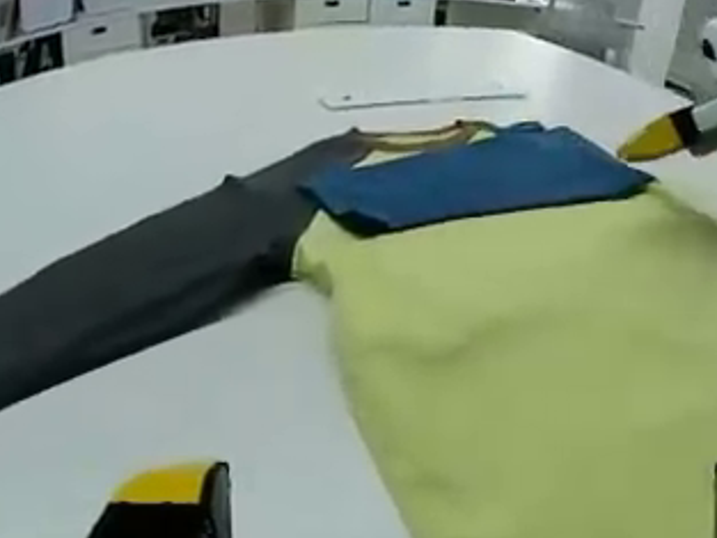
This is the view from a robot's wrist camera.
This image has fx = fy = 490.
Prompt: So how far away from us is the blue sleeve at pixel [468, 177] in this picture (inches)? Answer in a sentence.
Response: The distance from the camera to the blue sleeve at pixel [468, 177] comes out to 14.6 inches.

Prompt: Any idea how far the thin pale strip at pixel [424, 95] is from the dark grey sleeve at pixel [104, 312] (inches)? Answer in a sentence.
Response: The distance of the thin pale strip at pixel [424, 95] from the dark grey sleeve at pixel [104, 312] is about 18.6 inches.

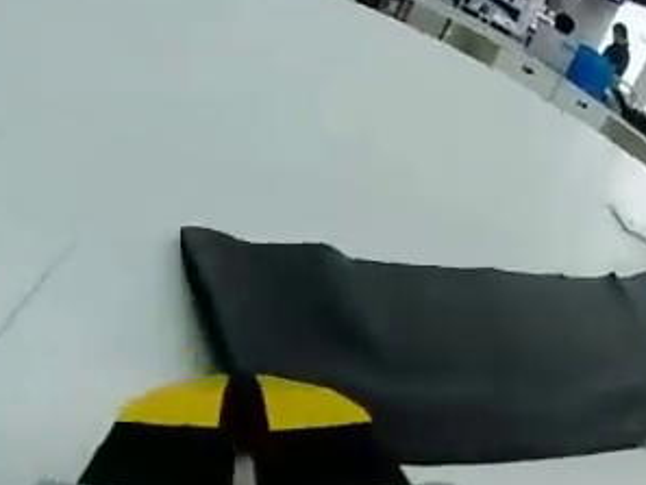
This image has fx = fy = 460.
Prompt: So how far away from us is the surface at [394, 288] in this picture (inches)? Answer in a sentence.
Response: The distance from the camera to the surface at [394, 288] comes out to 7.8 inches.

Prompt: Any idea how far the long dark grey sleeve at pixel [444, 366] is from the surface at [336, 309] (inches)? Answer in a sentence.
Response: The distance of the long dark grey sleeve at pixel [444, 366] from the surface at [336, 309] is about 2.0 inches.

